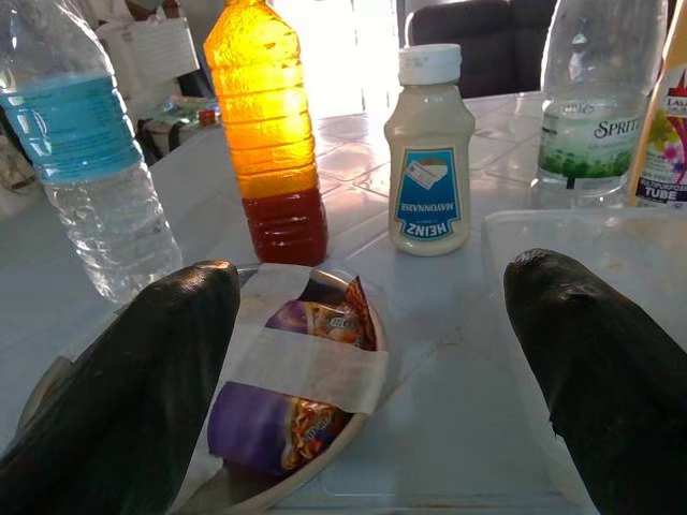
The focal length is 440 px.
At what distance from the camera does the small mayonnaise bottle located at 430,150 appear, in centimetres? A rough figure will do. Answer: around 29cm
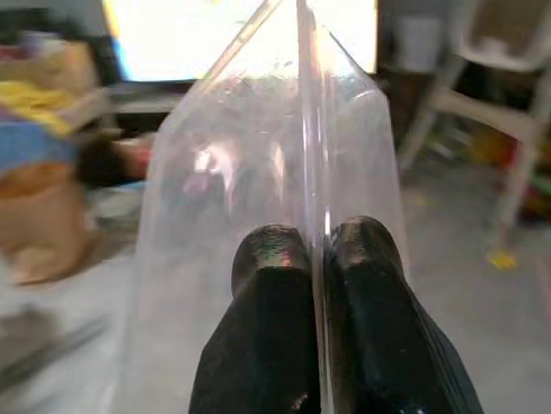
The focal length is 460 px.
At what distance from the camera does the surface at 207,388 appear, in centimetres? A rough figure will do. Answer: around 6cm
